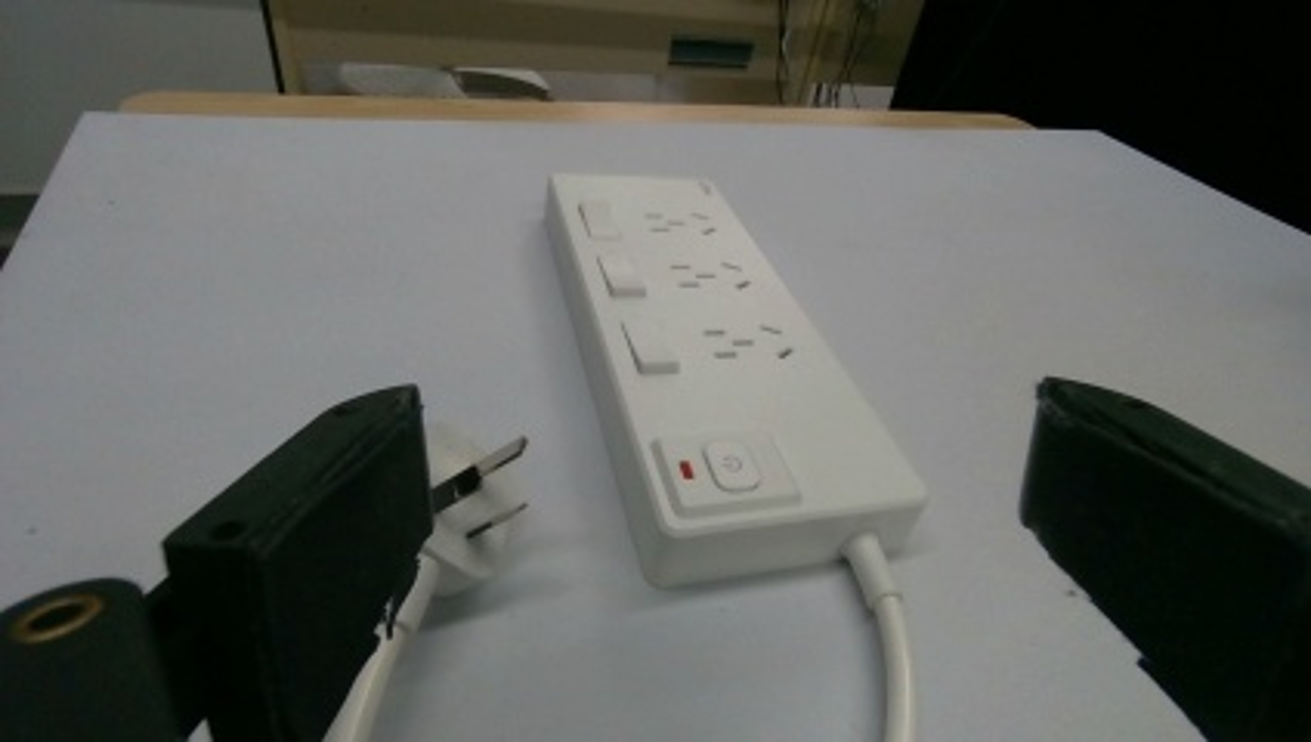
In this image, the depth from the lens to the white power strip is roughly 7.7 inches.
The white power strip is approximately 3.5 inches in width.
